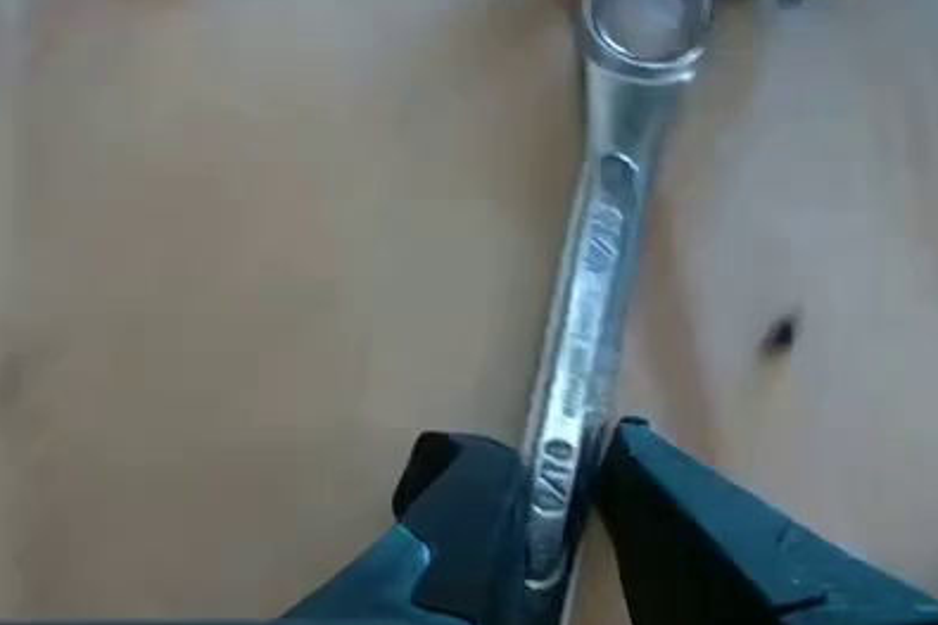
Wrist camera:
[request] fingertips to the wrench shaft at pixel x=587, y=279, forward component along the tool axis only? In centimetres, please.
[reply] That'd be 0.7 centimetres.
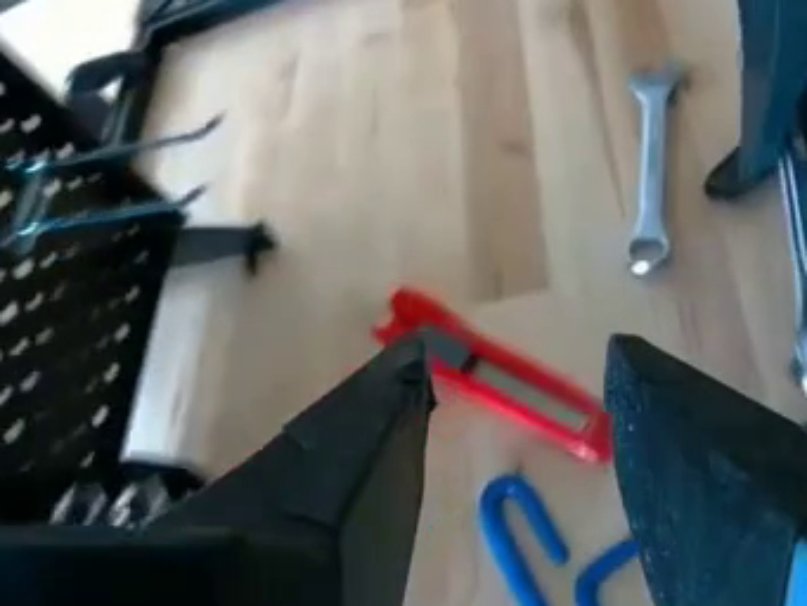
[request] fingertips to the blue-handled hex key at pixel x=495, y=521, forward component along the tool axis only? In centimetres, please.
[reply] That'd be 18.1 centimetres.
